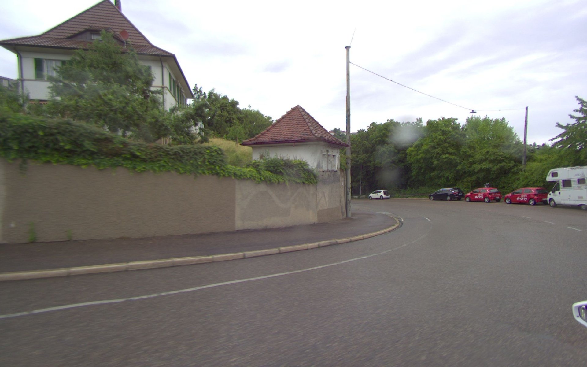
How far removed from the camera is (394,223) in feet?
50.1

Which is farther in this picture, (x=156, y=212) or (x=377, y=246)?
(x=377, y=246)

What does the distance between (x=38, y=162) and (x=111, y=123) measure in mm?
5492

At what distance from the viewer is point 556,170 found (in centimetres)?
2289

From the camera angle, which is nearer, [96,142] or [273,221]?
[96,142]

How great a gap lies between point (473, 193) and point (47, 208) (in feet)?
118

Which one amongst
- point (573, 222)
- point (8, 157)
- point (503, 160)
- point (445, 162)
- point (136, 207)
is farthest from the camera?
point (445, 162)

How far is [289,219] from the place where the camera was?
12.4m

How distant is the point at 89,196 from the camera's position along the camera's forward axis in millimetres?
7299

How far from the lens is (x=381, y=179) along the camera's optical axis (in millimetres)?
53219

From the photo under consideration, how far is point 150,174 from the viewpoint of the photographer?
26.7ft

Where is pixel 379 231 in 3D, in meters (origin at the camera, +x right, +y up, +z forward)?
(3.44, -1.79, 12.41)

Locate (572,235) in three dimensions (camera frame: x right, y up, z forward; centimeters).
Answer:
(956, -166, 1042)

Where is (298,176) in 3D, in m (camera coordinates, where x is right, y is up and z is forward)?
(0.12, 0.38, 12.94)

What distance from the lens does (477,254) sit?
760cm

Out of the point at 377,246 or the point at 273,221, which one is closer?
the point at 377,246

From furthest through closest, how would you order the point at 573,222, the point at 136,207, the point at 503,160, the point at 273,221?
the point at 503,160 > the point at 573,222 > the point at 273,221 > the point at 136,207

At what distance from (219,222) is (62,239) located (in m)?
4.00

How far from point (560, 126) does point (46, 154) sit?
36074 mm

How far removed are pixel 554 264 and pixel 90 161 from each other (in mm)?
10701

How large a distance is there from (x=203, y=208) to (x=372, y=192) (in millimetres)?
42976

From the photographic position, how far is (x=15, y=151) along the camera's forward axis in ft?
21.4

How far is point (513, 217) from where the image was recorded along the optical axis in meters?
17.0
